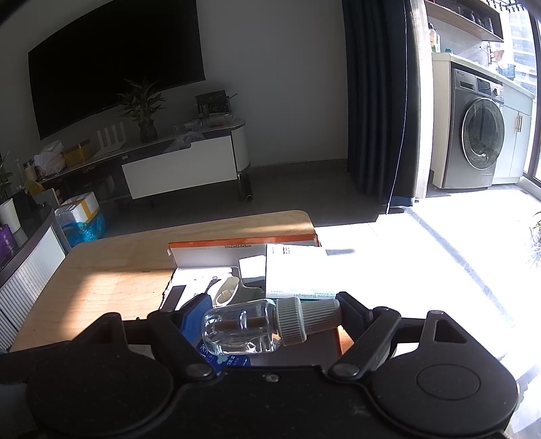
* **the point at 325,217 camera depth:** 1.21 m
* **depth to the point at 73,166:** 1.24 m
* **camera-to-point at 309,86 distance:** 1.35 m
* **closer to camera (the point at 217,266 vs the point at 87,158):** the point at 217,266
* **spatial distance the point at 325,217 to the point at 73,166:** 1.63 m
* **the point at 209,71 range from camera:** 1.26 m
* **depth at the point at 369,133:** 1.20 m
